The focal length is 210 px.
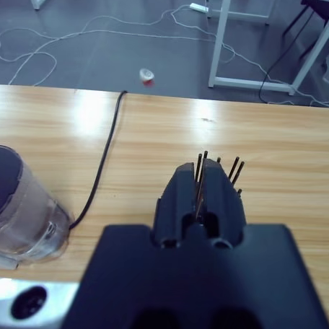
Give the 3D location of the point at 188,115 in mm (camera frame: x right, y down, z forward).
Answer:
(59, -124, 541)

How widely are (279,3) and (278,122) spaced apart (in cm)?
332.5

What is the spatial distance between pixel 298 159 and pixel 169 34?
2.26m

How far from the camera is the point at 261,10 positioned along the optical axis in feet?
8.08

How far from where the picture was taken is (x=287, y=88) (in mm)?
1731

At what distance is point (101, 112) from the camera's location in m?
0.55

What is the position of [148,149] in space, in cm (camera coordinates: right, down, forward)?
(-3.3, -3.2, 48.2)

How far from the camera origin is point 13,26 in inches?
91.32

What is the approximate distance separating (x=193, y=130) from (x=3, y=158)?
1.171 ft

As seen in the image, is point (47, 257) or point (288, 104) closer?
point (47, 257)

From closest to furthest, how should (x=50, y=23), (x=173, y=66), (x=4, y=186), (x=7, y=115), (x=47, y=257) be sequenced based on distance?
(x=4, y=186), (x=47, y=257), (x=7, y=115), (x=173, y=66), (x=50, y=23)

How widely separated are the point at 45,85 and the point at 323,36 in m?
2.06

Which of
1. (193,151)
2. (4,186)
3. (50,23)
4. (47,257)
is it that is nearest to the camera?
(4,186)

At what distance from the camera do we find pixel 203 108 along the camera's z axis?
55.5 cm

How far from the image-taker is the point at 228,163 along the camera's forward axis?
45.8 cm

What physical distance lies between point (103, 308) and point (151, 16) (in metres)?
2.96

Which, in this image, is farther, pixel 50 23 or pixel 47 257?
pixel 50 23

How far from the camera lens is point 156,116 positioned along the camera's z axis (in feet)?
1.76

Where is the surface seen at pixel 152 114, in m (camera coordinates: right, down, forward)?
(-0.028, -0.122, 0.541)

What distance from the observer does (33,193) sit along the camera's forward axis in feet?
0.90

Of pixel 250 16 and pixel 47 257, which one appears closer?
pixel 47 257

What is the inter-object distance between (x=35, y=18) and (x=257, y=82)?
7.631 ft

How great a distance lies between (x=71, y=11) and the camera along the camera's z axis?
8.226 ft
